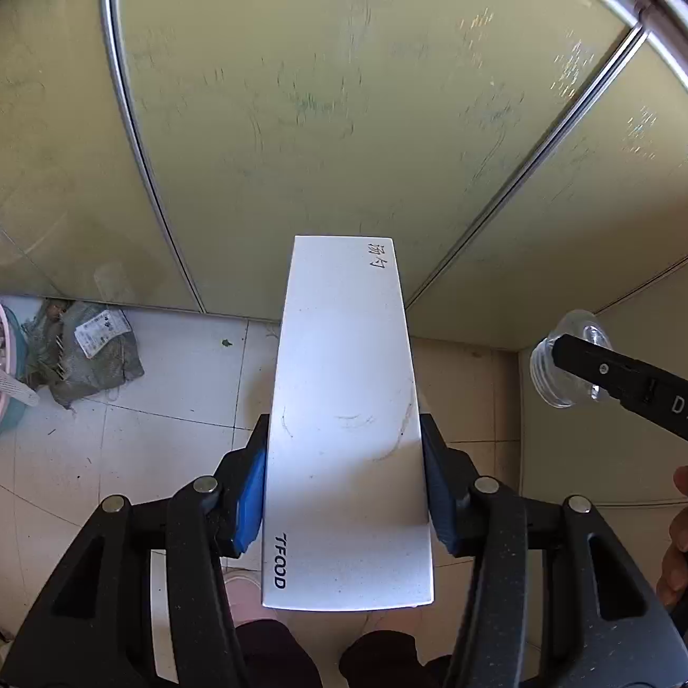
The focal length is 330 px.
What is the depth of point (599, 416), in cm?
41.9
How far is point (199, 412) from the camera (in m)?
0.550
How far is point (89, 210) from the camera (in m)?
0.273
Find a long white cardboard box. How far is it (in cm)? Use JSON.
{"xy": [346, 417], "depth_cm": 9.9}
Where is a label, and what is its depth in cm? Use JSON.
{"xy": [92, 349], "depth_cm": 48.2}
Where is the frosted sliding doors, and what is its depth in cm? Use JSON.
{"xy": [292, 132], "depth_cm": 21.3}
